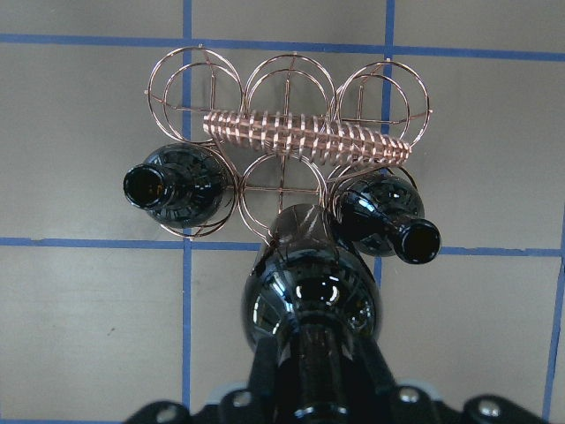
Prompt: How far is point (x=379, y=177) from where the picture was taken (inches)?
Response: Somewhere near 13.7 inches.

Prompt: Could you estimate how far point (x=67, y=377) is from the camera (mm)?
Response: Depth: 519 millimetres.

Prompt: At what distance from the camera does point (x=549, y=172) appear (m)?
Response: 0.503 metres, roughly.

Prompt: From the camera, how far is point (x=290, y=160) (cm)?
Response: 49.3 centimetres or so.

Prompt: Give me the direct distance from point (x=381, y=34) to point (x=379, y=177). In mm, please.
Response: It's about 223 millimetres.

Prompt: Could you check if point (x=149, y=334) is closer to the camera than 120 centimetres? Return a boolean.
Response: true

